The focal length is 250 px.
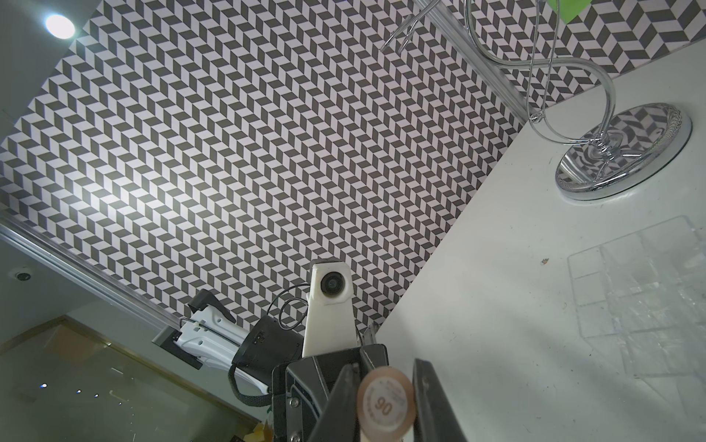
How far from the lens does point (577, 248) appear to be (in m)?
0.321

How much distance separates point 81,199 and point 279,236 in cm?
41.6

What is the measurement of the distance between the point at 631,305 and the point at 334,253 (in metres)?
0.550

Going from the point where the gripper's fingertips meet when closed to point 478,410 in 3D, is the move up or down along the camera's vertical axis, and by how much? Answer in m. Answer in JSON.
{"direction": "down", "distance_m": 0.147}

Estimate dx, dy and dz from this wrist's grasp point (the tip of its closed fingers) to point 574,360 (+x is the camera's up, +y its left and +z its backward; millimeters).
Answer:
(-69, -197, -152)

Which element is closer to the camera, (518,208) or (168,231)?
(518,208)

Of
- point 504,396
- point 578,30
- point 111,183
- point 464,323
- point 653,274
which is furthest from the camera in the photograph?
point 111,183

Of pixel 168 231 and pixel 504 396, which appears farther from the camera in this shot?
pixel 168 231

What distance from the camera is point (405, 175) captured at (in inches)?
26.39

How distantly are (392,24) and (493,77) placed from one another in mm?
296

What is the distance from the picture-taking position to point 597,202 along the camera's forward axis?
1.111 feet

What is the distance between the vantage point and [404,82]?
2.094 ft

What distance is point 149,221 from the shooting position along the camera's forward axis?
0.564 metres

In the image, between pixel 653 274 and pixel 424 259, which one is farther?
pixel 424 259

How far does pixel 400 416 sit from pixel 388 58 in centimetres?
71.8

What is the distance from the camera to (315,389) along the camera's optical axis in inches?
6.03

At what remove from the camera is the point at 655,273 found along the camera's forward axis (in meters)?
0.233

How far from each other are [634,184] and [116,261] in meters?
0.959

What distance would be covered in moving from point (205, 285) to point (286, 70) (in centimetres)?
52.6

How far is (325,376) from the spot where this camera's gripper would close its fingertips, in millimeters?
110

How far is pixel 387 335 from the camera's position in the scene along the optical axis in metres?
0.587

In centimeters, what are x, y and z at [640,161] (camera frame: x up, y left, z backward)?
(8.4, -33.4, -30.6)

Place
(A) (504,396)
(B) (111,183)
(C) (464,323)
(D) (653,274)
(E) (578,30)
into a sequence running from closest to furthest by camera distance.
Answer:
1. (D) (653,274)
2. (A) (504,396)
3. (C) (464,323)
4. (E) (578,30)
5. (B) (111,183)

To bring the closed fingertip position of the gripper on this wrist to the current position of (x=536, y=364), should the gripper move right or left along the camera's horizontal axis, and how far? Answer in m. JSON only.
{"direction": "right", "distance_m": 0.176}

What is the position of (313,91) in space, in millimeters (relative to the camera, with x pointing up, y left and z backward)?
(318, 144, -598)

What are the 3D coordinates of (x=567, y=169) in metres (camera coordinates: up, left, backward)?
(0.096, -0.315, -0.399)

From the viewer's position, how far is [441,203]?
69.9cm
